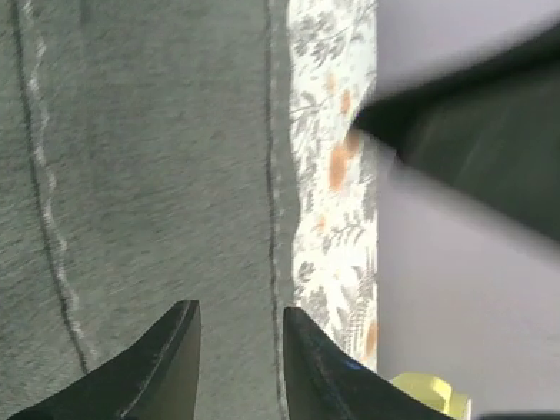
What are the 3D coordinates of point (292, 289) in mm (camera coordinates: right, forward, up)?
(8, 397, -56)

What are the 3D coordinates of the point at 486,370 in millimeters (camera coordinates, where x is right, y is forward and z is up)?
(240, 653, -187)

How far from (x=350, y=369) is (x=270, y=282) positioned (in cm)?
27.6

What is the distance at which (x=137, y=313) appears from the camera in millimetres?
250

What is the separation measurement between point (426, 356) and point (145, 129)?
54.1 centimetres

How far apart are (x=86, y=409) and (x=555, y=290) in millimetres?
603

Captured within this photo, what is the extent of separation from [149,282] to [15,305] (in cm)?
7.4

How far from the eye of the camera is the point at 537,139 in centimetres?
12.6

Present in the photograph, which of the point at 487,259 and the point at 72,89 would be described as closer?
the point at 72,89

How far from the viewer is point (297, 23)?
37.8 centimetres

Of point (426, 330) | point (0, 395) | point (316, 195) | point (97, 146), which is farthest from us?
point (426, 330)

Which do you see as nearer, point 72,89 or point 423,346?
point 72,89

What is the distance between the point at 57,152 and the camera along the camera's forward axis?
0.20 m

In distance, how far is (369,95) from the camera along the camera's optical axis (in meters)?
0.52

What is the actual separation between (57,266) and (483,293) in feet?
1.72

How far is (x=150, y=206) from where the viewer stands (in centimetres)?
25.0

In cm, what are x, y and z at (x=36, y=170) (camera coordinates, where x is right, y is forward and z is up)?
(-8.4, 18.8, 1.4)

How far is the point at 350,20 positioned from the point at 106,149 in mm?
308

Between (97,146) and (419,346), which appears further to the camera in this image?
(419,346)

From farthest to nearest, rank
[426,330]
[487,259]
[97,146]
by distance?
1. [426,330]
2. [487,259]
3. [97,146]

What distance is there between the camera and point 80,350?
0.714ft

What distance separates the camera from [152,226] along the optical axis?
0.25 m

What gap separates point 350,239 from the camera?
1.714 feet
